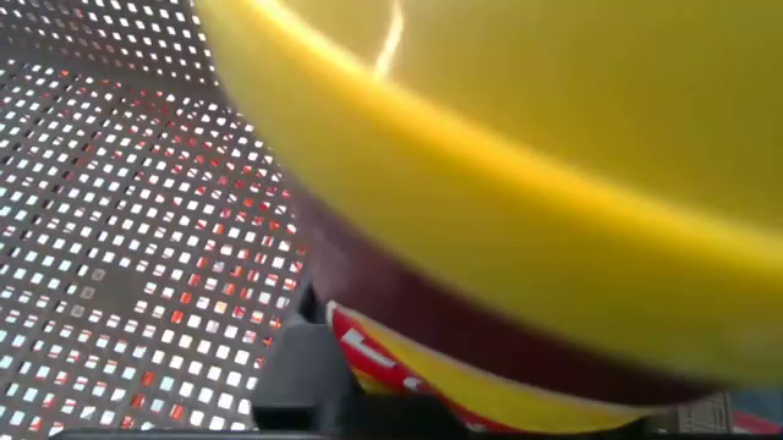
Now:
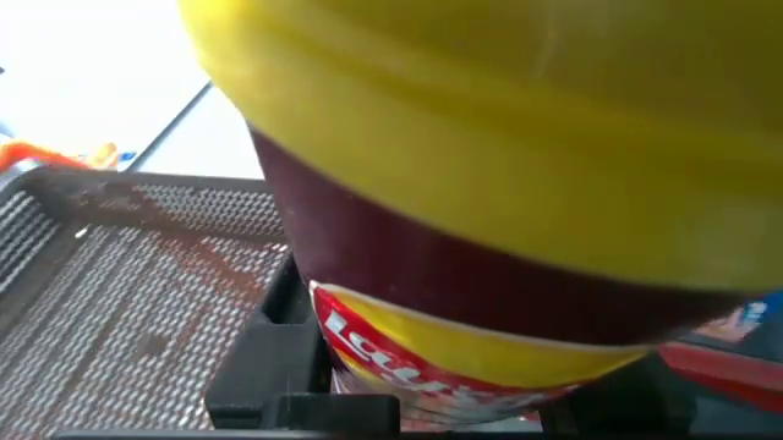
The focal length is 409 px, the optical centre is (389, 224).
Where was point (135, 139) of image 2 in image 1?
out of view
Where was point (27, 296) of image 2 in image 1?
out of view
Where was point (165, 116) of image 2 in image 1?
out of view
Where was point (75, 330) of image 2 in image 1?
out of view
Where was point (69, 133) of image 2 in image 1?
out of view
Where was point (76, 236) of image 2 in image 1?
out of view
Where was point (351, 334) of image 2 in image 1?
on the gripper
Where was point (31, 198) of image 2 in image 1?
out of view
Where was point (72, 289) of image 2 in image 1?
out of view
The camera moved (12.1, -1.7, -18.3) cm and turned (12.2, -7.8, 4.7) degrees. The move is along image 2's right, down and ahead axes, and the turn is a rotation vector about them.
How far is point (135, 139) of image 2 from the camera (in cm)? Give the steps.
Match in image 1: out of view, so can't triangulate
Estimated depth ≈ 154.2 cm
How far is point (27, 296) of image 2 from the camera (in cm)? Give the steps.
Match in image 1: out of view, so can't triangulate
Estimated depth ≈ 46.6 cm
